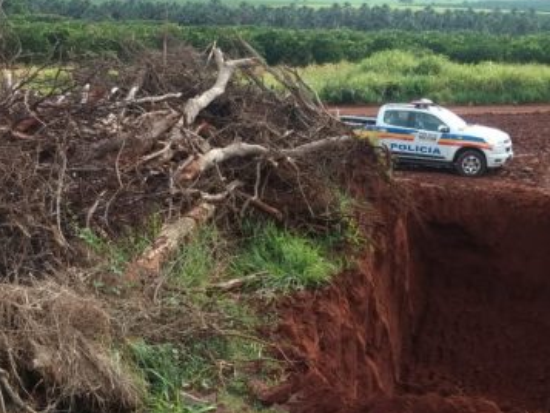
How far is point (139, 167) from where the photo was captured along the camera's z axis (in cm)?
852

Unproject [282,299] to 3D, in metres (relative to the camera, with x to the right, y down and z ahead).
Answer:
(0.08, 0.93, 7.77)

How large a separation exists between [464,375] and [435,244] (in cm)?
245

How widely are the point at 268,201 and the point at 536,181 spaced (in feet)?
25.3

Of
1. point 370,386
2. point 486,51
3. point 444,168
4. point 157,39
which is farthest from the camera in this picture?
point 486,51

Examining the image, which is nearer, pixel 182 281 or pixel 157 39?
pixel 182 281

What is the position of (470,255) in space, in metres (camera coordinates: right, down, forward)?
(3.20, 0.79, 12.72)

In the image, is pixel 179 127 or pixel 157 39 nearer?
pixel 179 127

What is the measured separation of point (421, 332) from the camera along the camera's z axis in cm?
1233

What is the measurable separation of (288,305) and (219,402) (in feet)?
6.39

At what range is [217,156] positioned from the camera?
366 inches

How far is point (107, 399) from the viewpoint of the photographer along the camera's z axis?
5.42m

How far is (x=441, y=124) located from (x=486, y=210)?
3601mm

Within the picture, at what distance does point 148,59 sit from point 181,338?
5.64m

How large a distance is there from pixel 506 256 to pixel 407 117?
15.0 ft

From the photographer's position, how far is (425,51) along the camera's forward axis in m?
38.7

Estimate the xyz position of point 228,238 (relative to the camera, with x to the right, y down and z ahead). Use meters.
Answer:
(-0.51, 0.35, 8.71)

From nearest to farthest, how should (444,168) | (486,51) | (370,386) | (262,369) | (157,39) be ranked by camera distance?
(262,369)
(370,386)
(157,39)
(444,168)
(486,51)

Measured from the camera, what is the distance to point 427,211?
42.2 feet

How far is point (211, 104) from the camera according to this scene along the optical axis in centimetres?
1118

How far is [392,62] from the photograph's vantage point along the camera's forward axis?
106ft

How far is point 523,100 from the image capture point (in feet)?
90.4

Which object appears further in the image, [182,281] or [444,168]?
[444,168]
